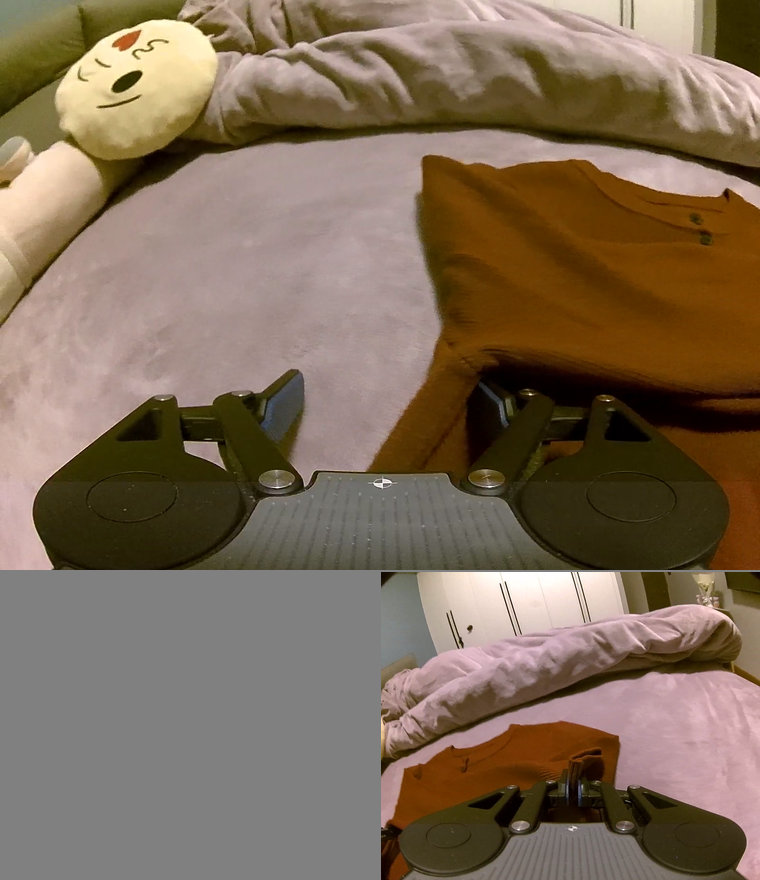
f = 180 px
- I'd like to know how much farther the spot at x=496, y=598 is than the rust-brown buttoned sweater at x=481, y=773 from where the camera is. I need it in millimeters.
- 1177 millimetres
- I'd like to know how much farther the rolled duvet at x=547, y=667 is than the spot at x=661, y=704 from where the camera is. I need it in millimeters.
- 105 millimetres
- I'd like to know how much farther the spot at x=525, y=590 is than the spot at x=677, y=697 from where the camera is. I need it in millimeters.
- 1131 millimetres
- I'd like to know how much farther the spot at x=584, y=607 is than the spot at x=637, y=801 from where the camera is. I need it in millimeters.
- 1489 millimetres
- Please compute the straight-line distance between the spot at x=584, y=607 and the rolled duvet at x=547, y=667. I need it in millimeters.
- 1700 millimetres
- Give the depth of the spot at x=603, y=738 relative to the camera. I need it in millimeters.
- 227 millimetres
